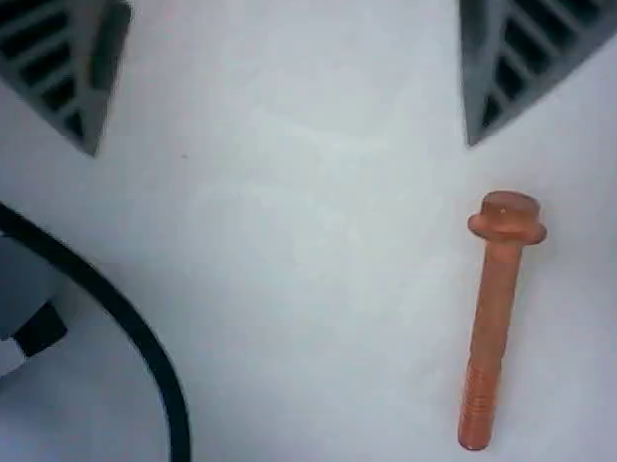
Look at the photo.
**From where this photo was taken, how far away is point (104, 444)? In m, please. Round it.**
~0.22m.

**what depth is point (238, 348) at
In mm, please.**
~231mm.

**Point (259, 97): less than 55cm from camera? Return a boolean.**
True

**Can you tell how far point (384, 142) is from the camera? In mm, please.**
~220mm.

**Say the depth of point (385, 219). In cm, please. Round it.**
~23cm.

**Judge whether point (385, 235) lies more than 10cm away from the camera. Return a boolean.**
True

